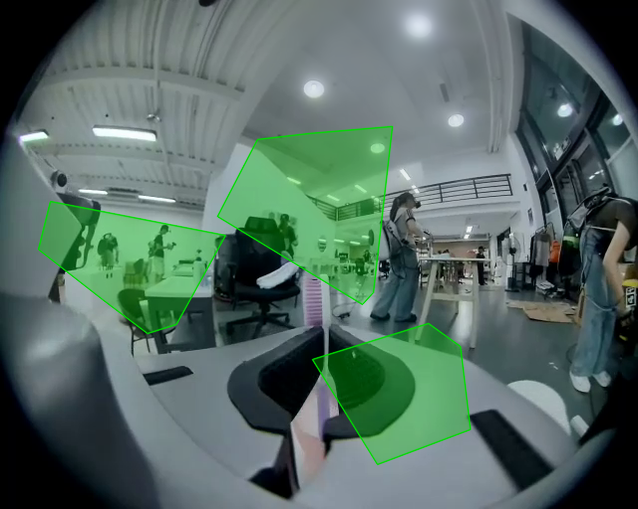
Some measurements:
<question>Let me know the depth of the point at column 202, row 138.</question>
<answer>1.7 meters</answer>
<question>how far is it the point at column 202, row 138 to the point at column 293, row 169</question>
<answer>5.7 meters</answer>
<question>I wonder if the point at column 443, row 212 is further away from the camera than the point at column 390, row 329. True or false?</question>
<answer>true</answer>
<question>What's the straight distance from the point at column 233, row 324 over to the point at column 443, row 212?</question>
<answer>6.1 meters</answer>
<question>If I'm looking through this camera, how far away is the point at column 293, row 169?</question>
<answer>6.8 meters</answer>
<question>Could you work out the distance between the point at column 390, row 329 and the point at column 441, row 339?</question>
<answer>0.5 meters</answer>
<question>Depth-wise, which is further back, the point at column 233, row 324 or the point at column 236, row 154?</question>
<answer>the point at column 236, row 154</answer>
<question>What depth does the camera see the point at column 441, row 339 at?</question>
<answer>1.0 meters</answer>
